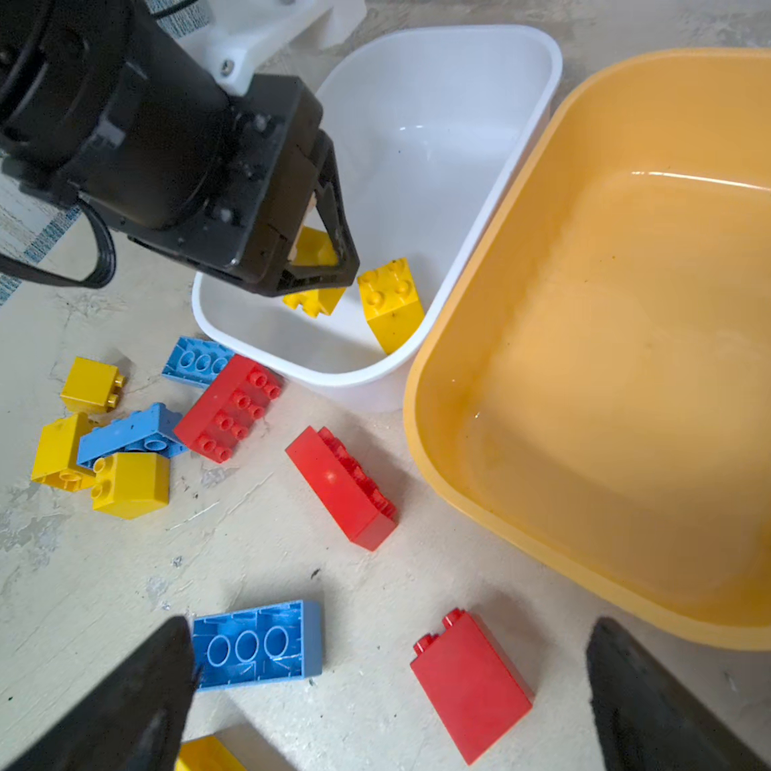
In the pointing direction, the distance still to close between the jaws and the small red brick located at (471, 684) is 2.0 inches.
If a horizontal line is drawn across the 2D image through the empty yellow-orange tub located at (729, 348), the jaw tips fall below it.
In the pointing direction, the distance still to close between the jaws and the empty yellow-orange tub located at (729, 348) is 6.0 inches.
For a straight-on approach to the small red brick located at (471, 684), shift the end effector 1.2 inches right and 3.5 inches down.
